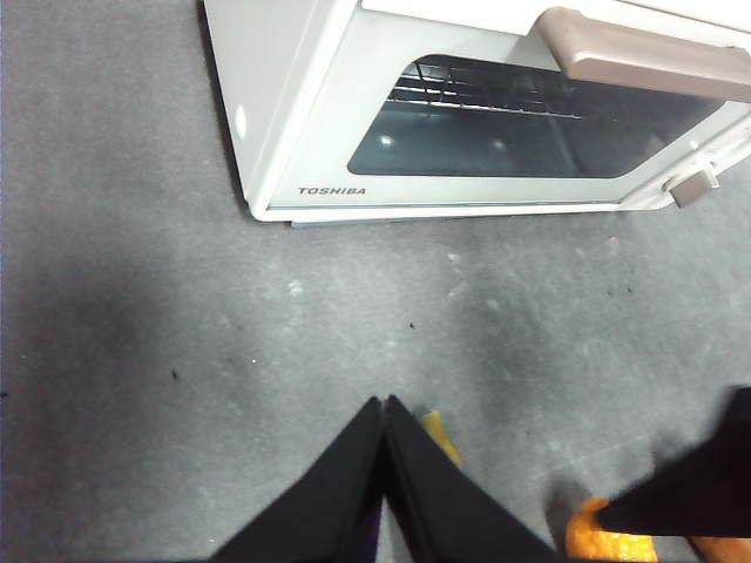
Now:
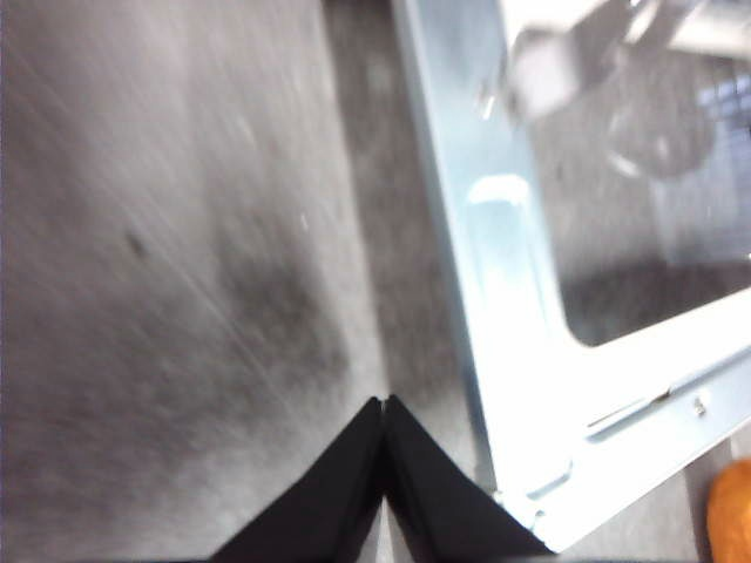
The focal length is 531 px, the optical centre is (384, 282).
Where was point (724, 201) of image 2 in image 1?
[555, 332]
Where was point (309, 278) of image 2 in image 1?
[256, 388]
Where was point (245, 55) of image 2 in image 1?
[227, 291]
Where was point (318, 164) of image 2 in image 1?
[262, 334]
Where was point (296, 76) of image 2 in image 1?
[252, 296]
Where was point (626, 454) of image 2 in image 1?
hidden
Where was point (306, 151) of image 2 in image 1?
[256, 329]
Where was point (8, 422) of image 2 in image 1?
[118, 450]
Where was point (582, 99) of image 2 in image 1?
[427, 284]
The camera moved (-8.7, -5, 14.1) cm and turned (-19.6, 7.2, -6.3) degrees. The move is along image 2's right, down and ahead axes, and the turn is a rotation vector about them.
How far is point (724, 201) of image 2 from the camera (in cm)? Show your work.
Match in image 1: (555, 332)
Lens distortion: small
Corrected for the turn = (555, 332) rotated by (19.6, -7.2, 6.3) degrees = (490, 164)
Disparity in x = 490 − 724 = -234 px
Pixels from centre = 490 − 384 = 106 px
Depth = (focal length × move right − pixels from centre × move ahead) / disparity = (531 × (-8.7) − 106 × 14.1) / (-234) = (-4619.7 − 1494.6) / (-234) = -6114.3 / (-234) = 26.1 cm
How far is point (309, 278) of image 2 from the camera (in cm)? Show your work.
Match in image 1: (256, 388)
Lens distortion: small
Corrected for the turn = (256, 388) rotated by (19.6, -7.2, 6.3) degrees = (182, 186)
Disparity in x = 182 − 309 = -127 px
Pixels from centre = 182 − 384 = -202 px
Depth = (focal length × move right − pixels from centre × move ahead) / disparity = (531 × (-8.7) − (-202) × 14.1) / (-127) = (-4619.7 − (-2848.2)) / (-127) = -1771.5 / (-127) = 13.9 cm
